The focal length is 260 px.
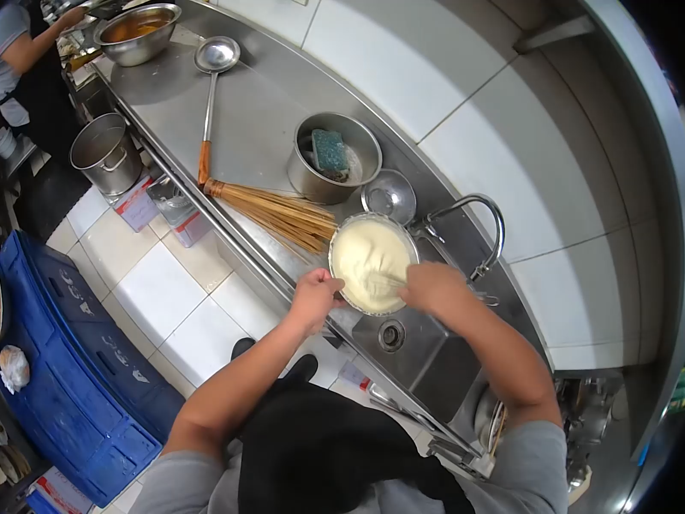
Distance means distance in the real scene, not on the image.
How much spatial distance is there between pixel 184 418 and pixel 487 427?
2.500 ft

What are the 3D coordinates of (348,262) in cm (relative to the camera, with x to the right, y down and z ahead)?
(1.3, 1.1, 53.6)

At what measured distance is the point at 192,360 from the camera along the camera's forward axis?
107.6cm

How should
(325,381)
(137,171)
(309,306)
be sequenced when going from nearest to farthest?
(309,306) → (137,171) → (325,381)

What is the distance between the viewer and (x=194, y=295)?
1118 millimetres

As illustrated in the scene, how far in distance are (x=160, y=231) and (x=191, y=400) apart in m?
1.177

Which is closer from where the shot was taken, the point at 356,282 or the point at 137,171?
the point at 356,282

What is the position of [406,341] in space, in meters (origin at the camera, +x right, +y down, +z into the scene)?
(0.246, 0.313, 0.934)

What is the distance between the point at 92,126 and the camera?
20.65 inches

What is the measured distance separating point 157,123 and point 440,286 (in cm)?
73.0

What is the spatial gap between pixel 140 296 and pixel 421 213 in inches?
49.85

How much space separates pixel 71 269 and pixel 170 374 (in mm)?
743

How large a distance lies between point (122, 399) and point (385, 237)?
3.058ft

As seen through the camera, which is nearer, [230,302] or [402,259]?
[402,259]

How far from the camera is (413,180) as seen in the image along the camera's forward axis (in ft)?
2.053

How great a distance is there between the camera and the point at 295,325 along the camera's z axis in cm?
38.8

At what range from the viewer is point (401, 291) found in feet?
1.446

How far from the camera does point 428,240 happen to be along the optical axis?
713mm

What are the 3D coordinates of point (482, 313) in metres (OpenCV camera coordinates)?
(0.192, 0.074, 0.316)

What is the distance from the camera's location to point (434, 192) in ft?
2.027

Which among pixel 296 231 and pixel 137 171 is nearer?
pixel 296 231

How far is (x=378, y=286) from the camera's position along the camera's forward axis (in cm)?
55.4

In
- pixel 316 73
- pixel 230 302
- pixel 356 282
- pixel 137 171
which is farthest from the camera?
pixel 230 302
